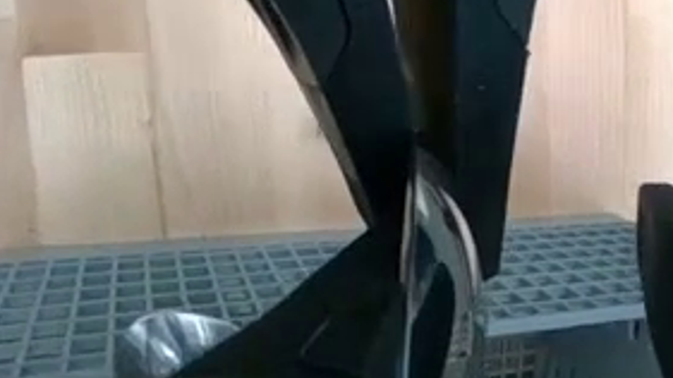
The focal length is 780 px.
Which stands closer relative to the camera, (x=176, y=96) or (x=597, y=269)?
(x=597, y=269)

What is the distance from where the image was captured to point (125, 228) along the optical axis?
13.68 inches

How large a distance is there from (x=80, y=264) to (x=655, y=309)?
260 mm

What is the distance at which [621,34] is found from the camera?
38.5cm

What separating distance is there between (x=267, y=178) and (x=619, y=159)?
18.6 centimetres

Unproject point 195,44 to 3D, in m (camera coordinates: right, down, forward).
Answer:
(-0.058, -0.061, 0.336)

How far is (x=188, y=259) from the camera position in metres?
0.324

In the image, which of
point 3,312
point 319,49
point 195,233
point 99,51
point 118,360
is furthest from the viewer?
point 195,233

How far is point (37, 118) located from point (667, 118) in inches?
12.03

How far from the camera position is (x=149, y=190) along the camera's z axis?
1.134ft

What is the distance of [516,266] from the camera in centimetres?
31.3

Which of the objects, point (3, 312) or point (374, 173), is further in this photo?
point (3, 312)

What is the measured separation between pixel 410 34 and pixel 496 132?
2.0 centimetres

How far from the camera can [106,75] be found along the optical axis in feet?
1.085

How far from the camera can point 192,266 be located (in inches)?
12.37

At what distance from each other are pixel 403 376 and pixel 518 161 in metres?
0.319

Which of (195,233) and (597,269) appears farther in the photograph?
(195,233)

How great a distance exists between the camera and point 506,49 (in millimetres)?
103

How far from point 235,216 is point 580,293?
0.155 meters

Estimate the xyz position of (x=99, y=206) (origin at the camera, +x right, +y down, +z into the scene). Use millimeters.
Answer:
(-95, 6, 342)

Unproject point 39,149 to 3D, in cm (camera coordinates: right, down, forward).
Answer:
(-11.5, -1.7, 33.2)

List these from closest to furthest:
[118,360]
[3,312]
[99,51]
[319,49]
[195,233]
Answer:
[319,49], [118,360], [3,312], [99,51], [195,233]

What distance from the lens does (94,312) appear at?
274mm
